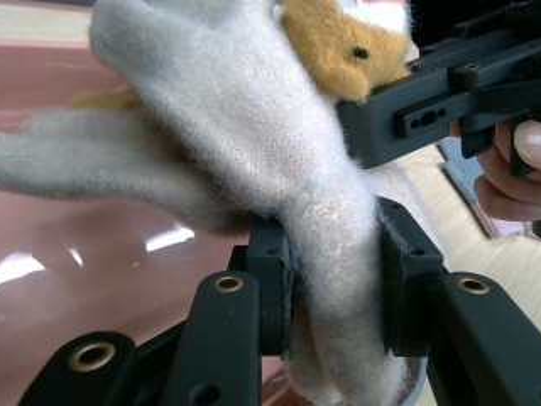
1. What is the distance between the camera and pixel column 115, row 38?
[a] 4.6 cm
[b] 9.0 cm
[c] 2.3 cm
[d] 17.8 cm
b
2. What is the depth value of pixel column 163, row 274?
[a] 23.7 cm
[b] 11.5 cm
a
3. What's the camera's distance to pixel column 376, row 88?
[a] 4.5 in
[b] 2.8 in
a
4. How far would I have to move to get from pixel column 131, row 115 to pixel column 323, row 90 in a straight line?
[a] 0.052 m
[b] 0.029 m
a
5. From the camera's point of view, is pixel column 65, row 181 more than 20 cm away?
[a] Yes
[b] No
b
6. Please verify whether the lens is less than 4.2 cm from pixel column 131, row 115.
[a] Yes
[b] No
b
